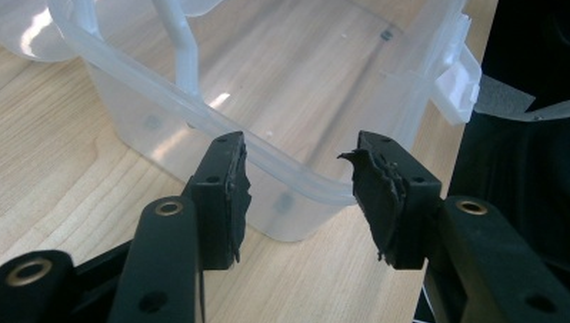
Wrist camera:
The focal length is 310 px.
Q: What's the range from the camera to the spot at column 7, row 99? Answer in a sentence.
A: It's 8.7 inches away.
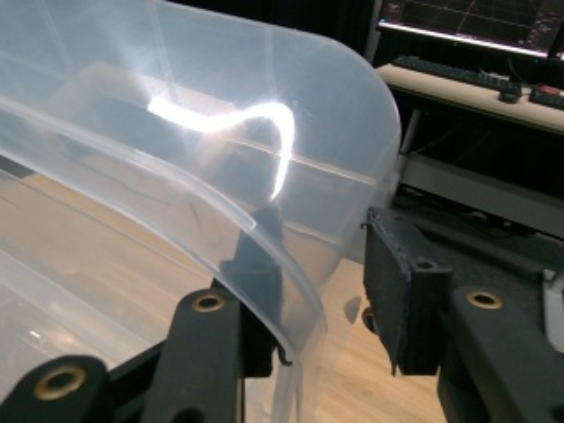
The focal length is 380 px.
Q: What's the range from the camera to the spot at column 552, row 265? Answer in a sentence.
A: It's 68.0 inches away.
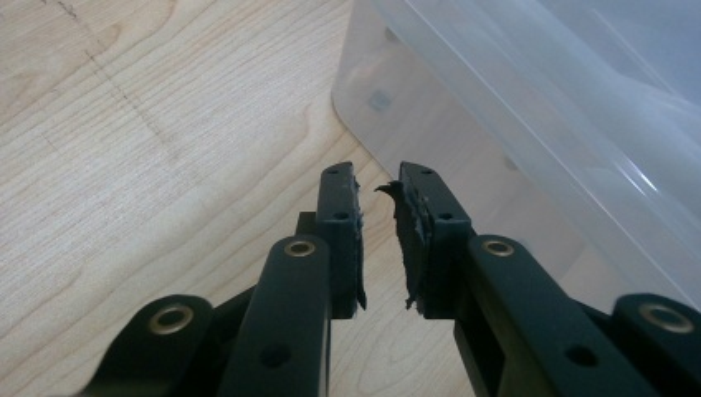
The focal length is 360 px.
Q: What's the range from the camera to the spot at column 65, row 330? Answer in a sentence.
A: It's 6.1 inches away.
